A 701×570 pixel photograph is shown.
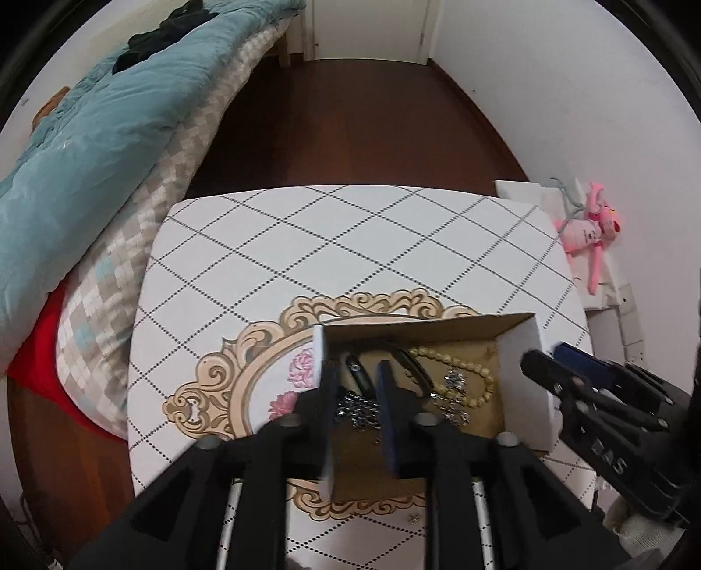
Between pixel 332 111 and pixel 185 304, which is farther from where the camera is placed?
pixel 332 111

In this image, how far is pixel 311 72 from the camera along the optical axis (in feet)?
4.164

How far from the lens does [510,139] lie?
2.963ft

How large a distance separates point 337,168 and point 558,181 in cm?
80.6

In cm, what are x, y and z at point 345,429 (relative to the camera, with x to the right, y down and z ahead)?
(-0.7, 11.1, 20.8)

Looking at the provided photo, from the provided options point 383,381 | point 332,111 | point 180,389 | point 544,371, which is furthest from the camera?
point 332,111

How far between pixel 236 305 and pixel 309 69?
6.099 ft

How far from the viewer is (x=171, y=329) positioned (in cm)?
23.0

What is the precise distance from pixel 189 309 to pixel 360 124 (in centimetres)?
113.5

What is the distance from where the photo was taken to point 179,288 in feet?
0.811

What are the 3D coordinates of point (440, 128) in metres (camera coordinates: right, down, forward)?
(0.423, -0.821, 1.068)

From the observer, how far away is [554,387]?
4.59 inches

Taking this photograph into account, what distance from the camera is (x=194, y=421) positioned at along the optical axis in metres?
0.200

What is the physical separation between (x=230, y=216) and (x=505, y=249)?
1.085 ft

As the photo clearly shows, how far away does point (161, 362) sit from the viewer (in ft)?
0.712

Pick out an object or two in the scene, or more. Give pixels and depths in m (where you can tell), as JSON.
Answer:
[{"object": "silver chain", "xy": [357, 410]}, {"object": "white table", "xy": [351, 246], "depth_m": 0.274}, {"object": "open cardboard box", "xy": [517, 395], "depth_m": 0.198}, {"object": "teal duvet", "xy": [88, 145]}]

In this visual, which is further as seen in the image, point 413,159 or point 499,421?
point 413,159

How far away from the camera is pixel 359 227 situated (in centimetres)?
28.3
